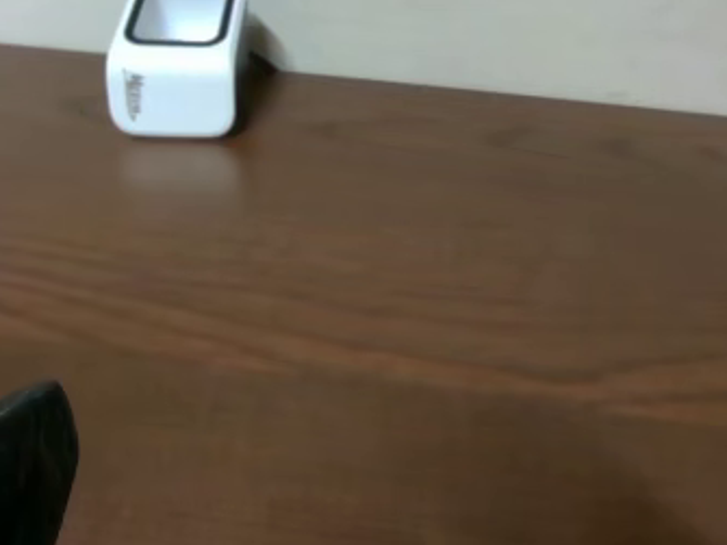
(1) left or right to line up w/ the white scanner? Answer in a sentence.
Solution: To bring the tool in line with the white scanner, nudge it left.
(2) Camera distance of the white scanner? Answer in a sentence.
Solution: The distance between the camera and the white scanner comes out to 47.3 centimetres.
